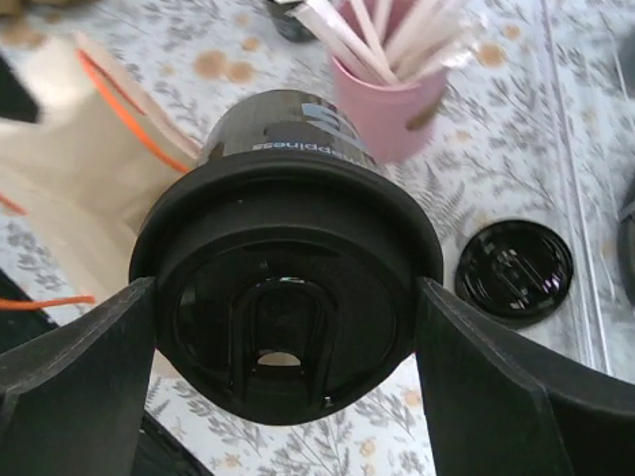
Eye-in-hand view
distance camera point (336, 64)
[meters]
0.435 m
Can you see whether point (443, 71) or point (462, 176) is farther from the camera?
point (462, 176)
For my depth test, please say which of point (23, 299) and point (136, 176) is the farther object.
point (23, 299)
need distance point (23, 299) to point (136, 176)
[meters]
0.264 m
